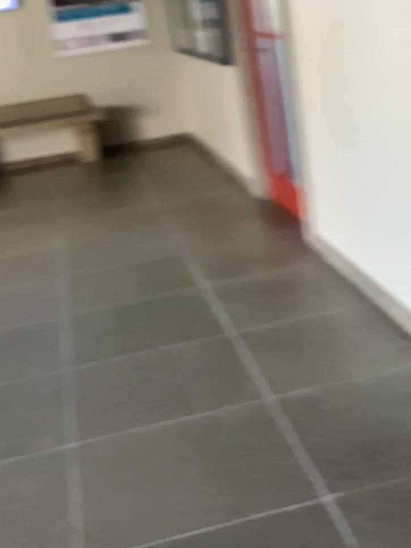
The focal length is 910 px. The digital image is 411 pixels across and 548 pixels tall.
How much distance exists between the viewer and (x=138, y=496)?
8.97 feet

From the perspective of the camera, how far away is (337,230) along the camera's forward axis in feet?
14.1

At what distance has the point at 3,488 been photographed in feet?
9.57

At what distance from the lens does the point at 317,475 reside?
269 centimetres

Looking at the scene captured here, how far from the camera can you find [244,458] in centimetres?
284

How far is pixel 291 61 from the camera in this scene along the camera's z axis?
4534 mm

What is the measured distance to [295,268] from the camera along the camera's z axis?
4505 mm

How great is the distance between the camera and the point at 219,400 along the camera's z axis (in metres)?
3.26

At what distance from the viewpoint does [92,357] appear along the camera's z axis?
382 cm
